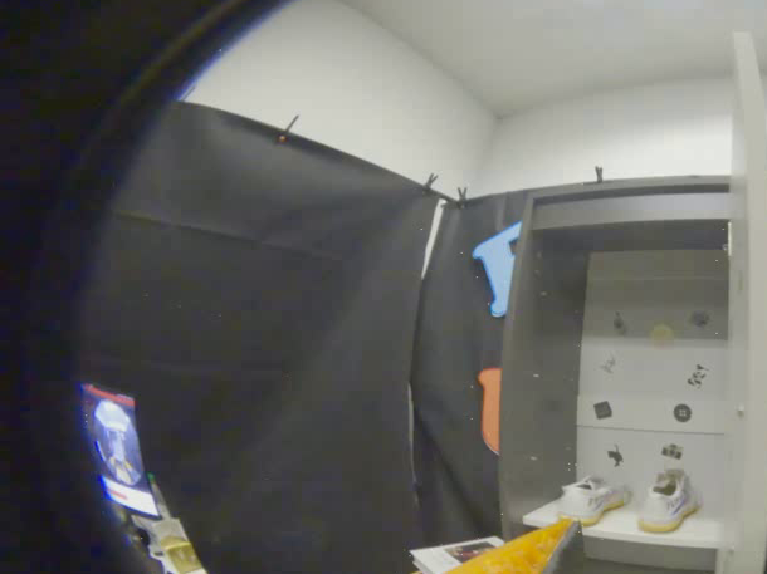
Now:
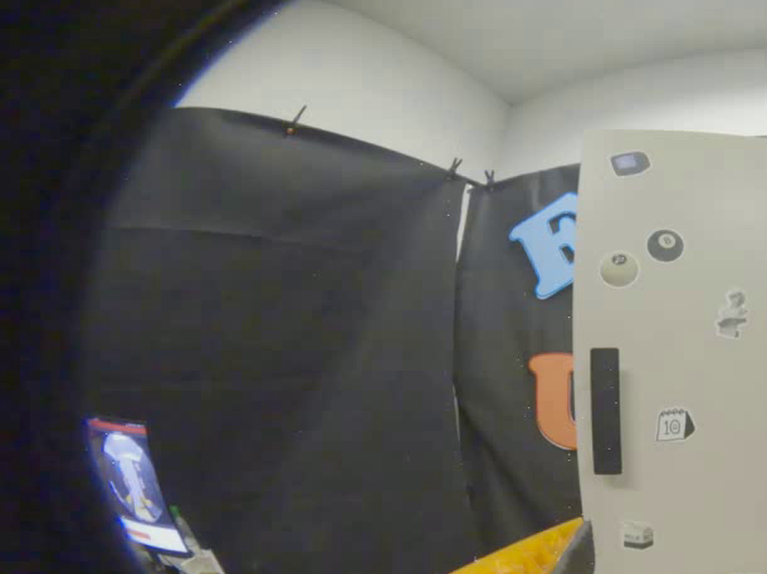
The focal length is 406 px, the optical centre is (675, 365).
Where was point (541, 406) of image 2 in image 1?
[486, 416]
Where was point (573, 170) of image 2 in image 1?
[539, 192]
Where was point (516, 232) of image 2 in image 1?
[479, 251]
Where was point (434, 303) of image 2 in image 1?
[398, 313]
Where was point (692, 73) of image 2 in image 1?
[671, 99]
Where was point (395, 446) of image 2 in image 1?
[352, 441]
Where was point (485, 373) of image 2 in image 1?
[438, 382]
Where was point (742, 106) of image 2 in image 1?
[712, 135]
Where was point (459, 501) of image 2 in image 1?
[406, 497]
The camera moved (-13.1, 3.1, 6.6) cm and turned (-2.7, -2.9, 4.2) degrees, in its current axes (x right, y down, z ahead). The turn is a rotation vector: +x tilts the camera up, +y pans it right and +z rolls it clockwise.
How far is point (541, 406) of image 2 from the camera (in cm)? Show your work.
Same point in image 1: (486, 416)
Lens distortion: too large to triangulate
Depth ≈ 104.6 cm
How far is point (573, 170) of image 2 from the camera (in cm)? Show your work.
Same point in image 1: (539, 192)
Lens distortion: too large to triangulate
Depth ≈ 111.6 cm
